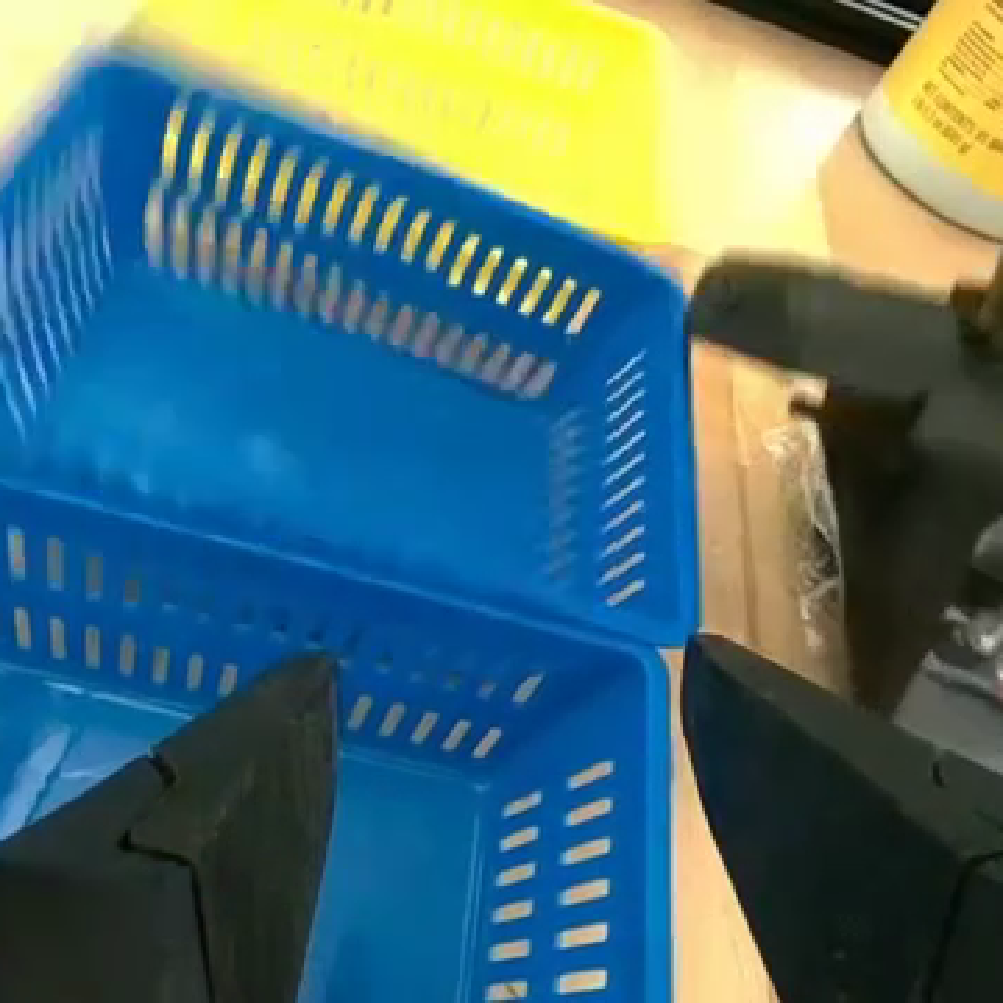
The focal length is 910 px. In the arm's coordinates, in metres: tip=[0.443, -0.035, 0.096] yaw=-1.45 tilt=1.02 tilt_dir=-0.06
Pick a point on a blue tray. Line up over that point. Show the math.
Blue tray: at (402, 867)
Going straight down, the gripper lands at: (347, 869)
Gap right in the image ≈ 0.011 m
Gap up in the image ≈ 0.002 m
Image right, in the arm's axes = (cos(yaw), sin(yaw)) = (cos(-1.45), sin(-1.45)) = (0.121, -0.993)
Image up, in the arm's axes = (-sin(yaw), cos(yaw)) = (0.993, 0.121)
Move = gap right × image right + gap up × image up = 0.011 × (0.121, -0.993) + 0.002 × (0.993, 0.121) = (0.003, -0.011) m
Target = tip + move = (0.443, -0.035) + (0.003, -0.011) = (0.446, -0.046) m
Length of the move = √(0.003² + (-0.011)²) = 0.011 m
Lined up before the move (within 0.02 m)? 0.011 < 0.02, so yes
